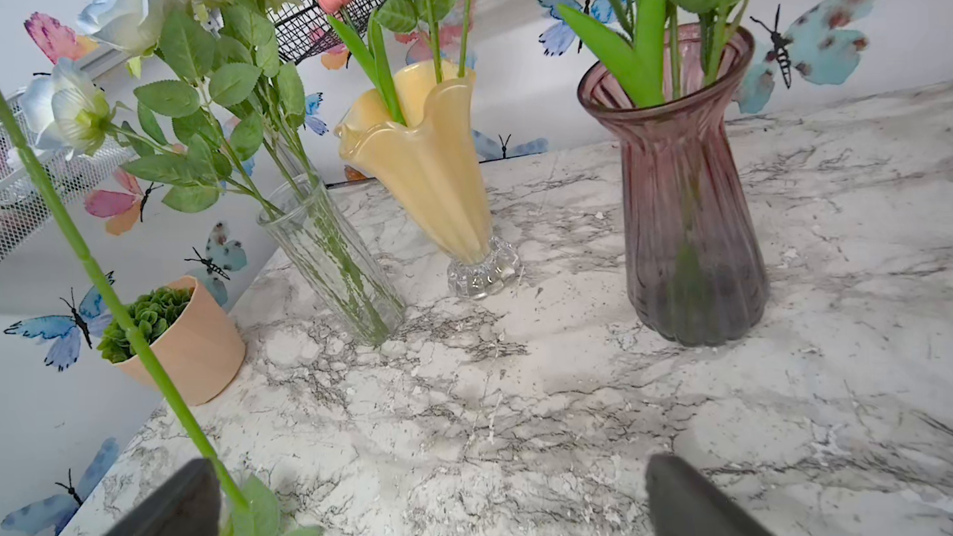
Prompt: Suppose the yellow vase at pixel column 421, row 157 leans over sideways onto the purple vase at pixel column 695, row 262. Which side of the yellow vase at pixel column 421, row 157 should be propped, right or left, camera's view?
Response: right

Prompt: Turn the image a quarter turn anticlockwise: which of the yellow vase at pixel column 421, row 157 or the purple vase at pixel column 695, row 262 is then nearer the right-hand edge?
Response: the purple vase

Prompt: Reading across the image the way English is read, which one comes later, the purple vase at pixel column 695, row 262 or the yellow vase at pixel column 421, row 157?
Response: the purple vase

